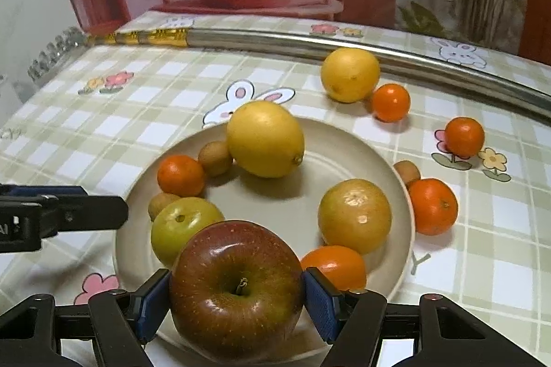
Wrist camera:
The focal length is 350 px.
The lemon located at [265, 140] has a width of 5.6cm.
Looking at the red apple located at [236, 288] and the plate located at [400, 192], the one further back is the plate.
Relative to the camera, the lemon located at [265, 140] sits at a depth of 23.0cm.
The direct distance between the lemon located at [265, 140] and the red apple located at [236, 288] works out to 12.8cm.
